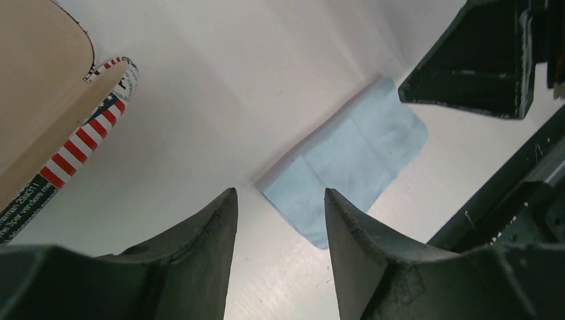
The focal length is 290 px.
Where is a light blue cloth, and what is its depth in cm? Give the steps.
Location: (352, 157)
Opposite edges: (286, 219), (408, 108)
Size in the image = sqrt((408 - 286)^2 + (219 - 108)^2) = 165 px
Real size ≈ 13.6 cm
Distance = focal length * real size / size in the image = 290 * 13.6 / 165 = 23.9 cm
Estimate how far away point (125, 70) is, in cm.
15.2
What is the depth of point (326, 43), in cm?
22.7
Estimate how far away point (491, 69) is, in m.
0.152
